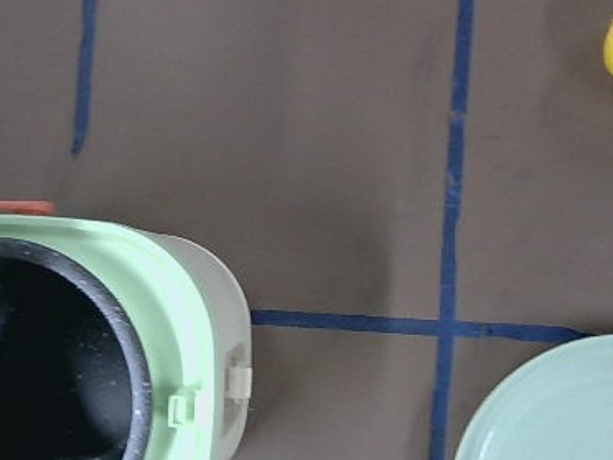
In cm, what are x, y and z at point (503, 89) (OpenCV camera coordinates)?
(12.2, -8.7, 47.7)

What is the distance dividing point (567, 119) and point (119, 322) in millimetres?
307

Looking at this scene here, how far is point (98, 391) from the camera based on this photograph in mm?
445

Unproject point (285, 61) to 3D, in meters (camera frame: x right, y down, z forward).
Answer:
(-0.013, -0.107, 0.491)

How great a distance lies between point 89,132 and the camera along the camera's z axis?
1.649 feet

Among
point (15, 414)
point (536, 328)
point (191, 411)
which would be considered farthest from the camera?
point (536, 328)

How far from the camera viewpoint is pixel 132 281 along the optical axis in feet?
1.053

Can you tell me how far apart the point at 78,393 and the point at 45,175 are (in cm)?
15.0

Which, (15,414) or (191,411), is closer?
(191,411)

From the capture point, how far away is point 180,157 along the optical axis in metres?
0.496

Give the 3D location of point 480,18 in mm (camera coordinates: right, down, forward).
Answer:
(108, -131, 480)

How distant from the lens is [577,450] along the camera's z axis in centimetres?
45.8

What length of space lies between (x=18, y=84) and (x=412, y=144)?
0.263 metres

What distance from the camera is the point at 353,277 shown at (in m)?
0.483

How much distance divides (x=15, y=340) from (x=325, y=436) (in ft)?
0.649

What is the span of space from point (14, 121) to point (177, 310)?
0.258 metres

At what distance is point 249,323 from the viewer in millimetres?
449

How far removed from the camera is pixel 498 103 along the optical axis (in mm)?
477

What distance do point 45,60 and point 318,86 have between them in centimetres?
18.3

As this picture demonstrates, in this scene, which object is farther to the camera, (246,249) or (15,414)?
(246,249)

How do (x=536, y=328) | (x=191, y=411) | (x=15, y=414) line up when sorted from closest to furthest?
(x=191, y=411)
(x=15, y=414)
(x=536, y=328)

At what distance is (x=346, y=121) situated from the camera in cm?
48.6

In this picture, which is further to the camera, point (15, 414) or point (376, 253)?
point (376, 253)
